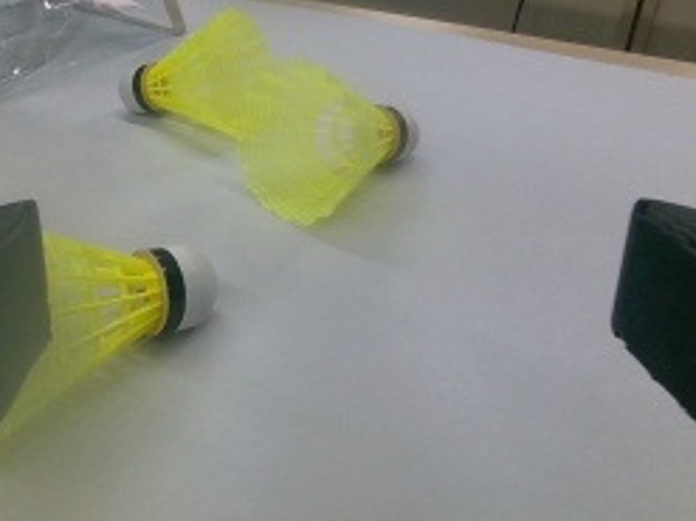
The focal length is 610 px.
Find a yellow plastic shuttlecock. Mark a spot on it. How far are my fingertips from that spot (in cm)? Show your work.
Where the fingertips would meet: at (323, 217), depth ≈ 11.2 cm
Yellow plastic shuttlecock: at (319, 136), depth ≈ 26.1 cm
Ahead = object depth − fingertip depth = 26.1 − 11.2 = 14.9 cm
Right of the fingertips ≈ 1.0 cm
Down from the fingertips ≈ -2.6 cm
Straight-line distance = √(ahead² + right² + down²) = √(14.9² + 1.0² + (-2.6)²) = 15.2 cm
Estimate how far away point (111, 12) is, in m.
0.507
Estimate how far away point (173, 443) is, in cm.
16.0
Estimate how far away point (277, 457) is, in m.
0.155
